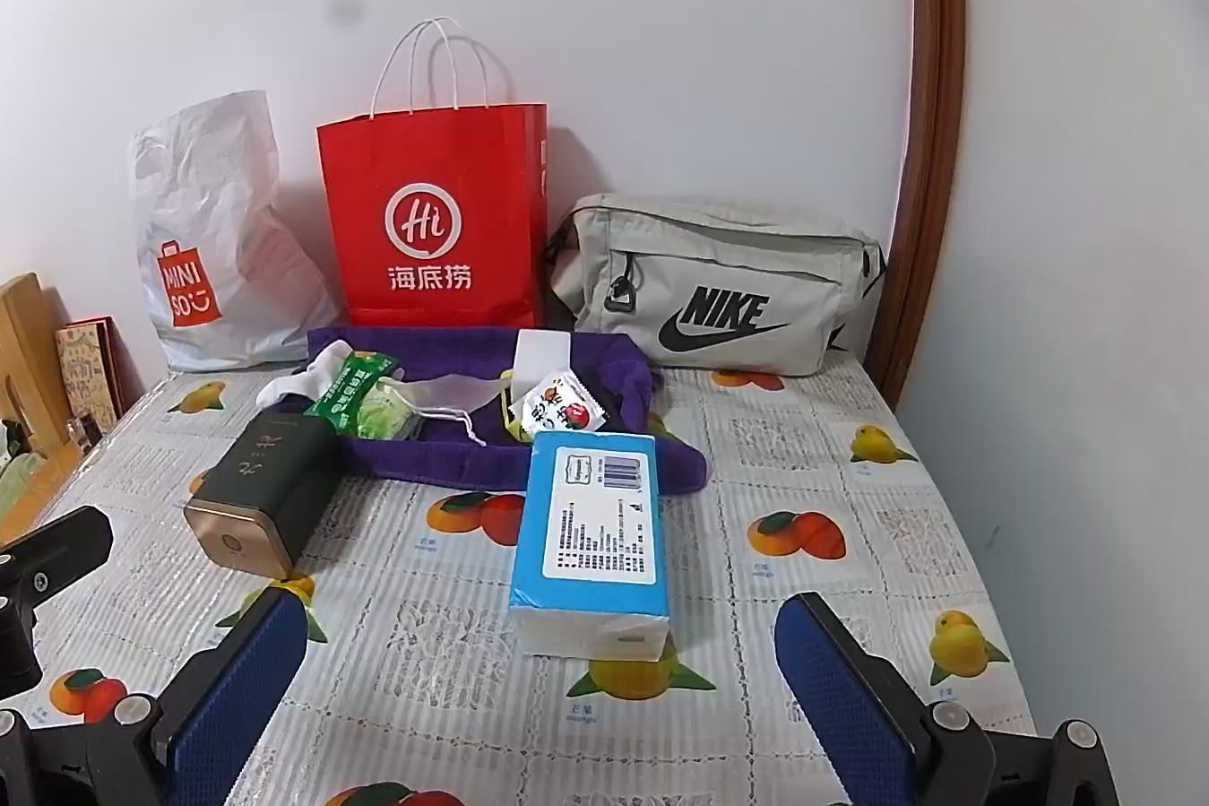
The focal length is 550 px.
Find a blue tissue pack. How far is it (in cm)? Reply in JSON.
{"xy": [587, 579], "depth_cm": 29.9}
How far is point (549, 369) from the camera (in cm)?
47.9
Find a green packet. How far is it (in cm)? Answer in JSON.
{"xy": [349, 397], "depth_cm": 47.7}
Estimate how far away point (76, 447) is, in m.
0.720
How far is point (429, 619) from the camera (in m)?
0.343
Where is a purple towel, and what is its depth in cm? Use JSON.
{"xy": [608, 365], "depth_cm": 53.2}
